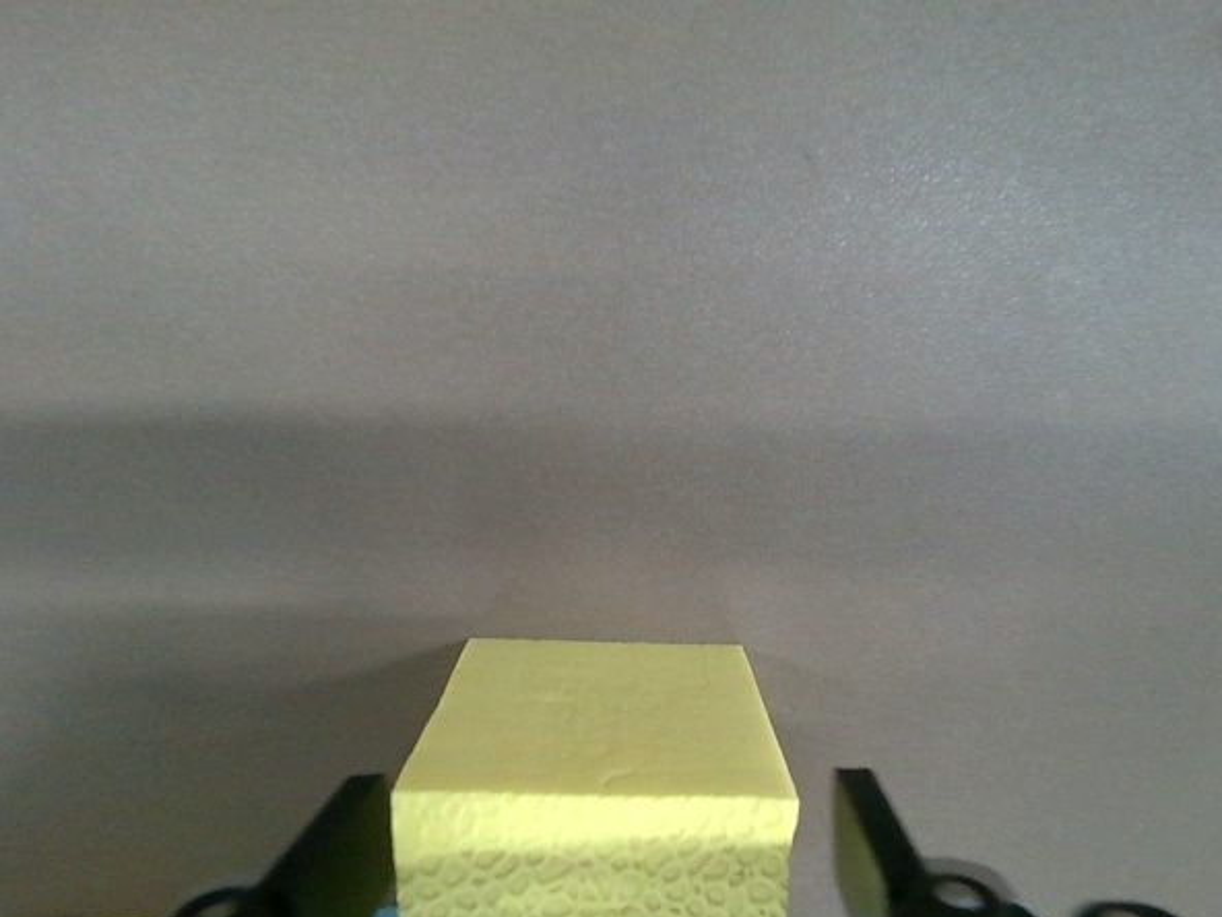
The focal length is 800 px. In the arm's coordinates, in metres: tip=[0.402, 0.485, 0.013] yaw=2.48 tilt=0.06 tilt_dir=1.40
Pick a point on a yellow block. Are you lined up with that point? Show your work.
Yellow block: at (595, 825)
Going straight down, the gripper lands at: (612, 790)
Offset right in the image ≈ -0.001 m
Offset up in the image ≈ 0.022 m (measured in the arm's xy plane; from this camera angle, the point appears below the landing spot)
Image right, in the arm's axes = (cos(yaw), sin(yaw)) = (cos(2.48), sin(2.48)) = (-0.789, 0.614)
Image up, in the arm's axes = (-sin(yaw), cos(yaw)) = (-0.614, -0.789)
Move = offset right × image right + offset up × image up = -0.001 × (-0.789, 0.614) + 0.022 × (-0.614, -0.789) = (-0.013, -0.018) m
Goal = tip + move = (0.402, 0.485) + (-0.013, -0.018) = (0.389, 0.467) m
Length of the move = √((-0.013)² + (-0.018)²) = 0.022 m
Lined up (within 0.02 m)? 0.022 ≥ 0.02, so no
